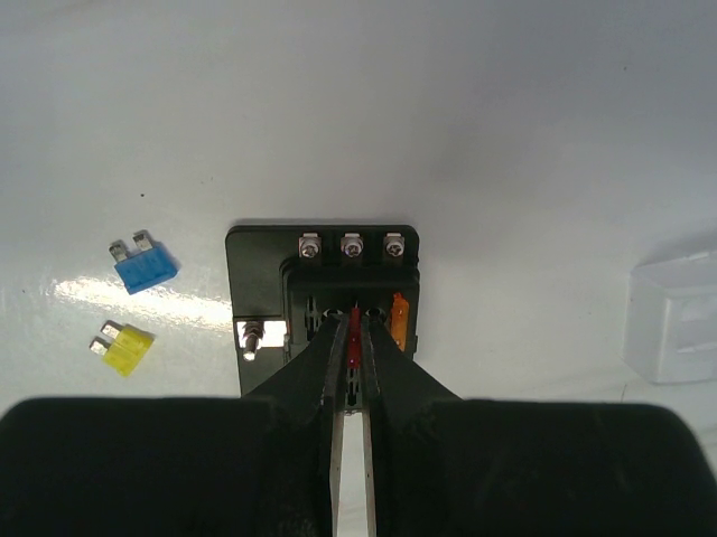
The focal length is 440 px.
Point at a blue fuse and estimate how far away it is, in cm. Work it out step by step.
Location: (150, 267)
Endpoints: (116, 271), (164, 251)
Apparent size = sqrt((164 - 116)^2 + (271 - 251)^2) = 52 px
Actual size ≈ 1.9 cm
Distance from the camera = focal length * actual size / apparent size = 440 * 1.9 / 52 = 16.1 cm
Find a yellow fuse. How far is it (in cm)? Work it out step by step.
Location: (126, 351)
Endpoints: (100, 330), (140, 359)
Apparent size = sqrt((140 - 100)^2 + (359 - 330)^2) = 49 px
Actual size ≈ 1.9 cm
Distance from the camera = focal length * actual size / apparent size = 440 * 1.9 / 49 = 17.1 cm
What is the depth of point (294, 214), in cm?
15.8
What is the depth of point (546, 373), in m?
0.200
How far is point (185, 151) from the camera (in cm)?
14.6
